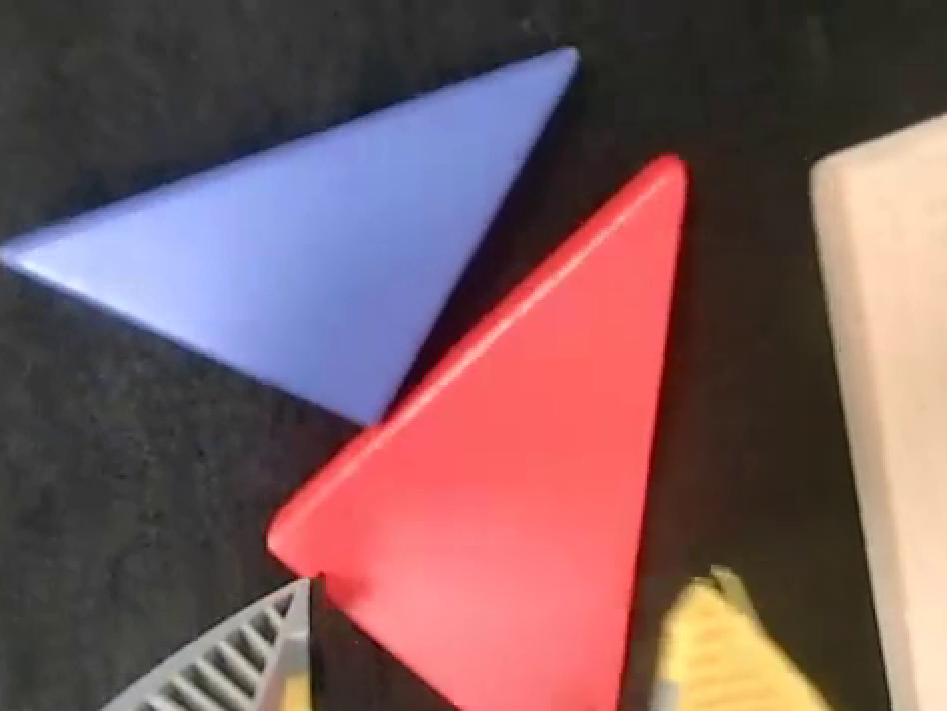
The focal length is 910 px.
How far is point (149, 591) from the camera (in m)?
0.131
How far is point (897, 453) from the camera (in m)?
0.113
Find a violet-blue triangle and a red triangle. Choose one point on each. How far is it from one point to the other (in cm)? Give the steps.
Violet-blue triangle: pixel (301, 251), depth ≈ 10.4 cm
Red triangle: pixel (501, 471), depth ≈ 11.8 cm
Gap in the image plane ≈ 3.5 cm
Depth gap = 11.8 - 10.4 = 1.4 cm
Straight-line distance = √(gap in the image plane² + depth gap²) = √(3.5² + 1.4²) = 3.8 cm
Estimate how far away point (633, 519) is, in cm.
12.1
